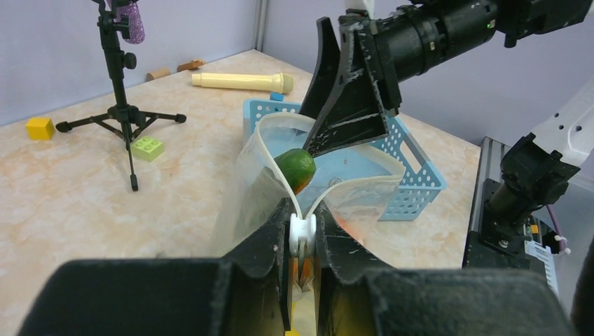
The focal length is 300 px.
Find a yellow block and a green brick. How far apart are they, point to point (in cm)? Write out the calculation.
Yellow block: at (40, 126), depth ≈ 45.6 cm
Green brick: at (147, 146), depth ≈ 47.6 cm
Gap across the image ≈ 15.8 cm
Depth gap = 47.6 − 45.6 = 2.0 cm
Straight-line distance = √(gap across the image² + depth gap²) = √(15.8² + 2.0²) = 15.9 cm
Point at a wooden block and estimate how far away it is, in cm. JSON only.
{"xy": [197, 63], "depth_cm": 75.6}
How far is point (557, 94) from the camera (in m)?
0.675
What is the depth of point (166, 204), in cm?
42.4
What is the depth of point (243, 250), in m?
0.083
